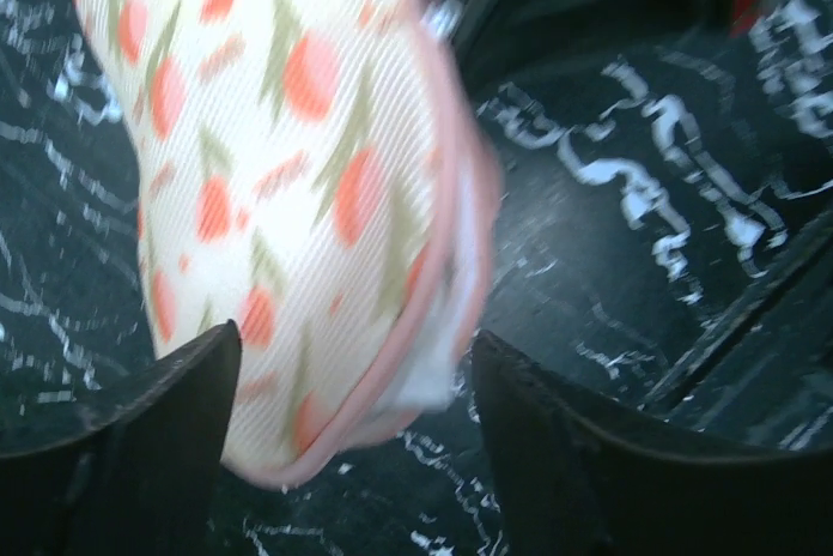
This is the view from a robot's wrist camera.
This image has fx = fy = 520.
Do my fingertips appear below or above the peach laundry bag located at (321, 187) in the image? Below.
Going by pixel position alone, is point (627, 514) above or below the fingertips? Below.
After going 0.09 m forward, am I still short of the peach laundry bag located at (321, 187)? No.
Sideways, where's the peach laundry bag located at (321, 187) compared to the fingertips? Left by 0.011 m.
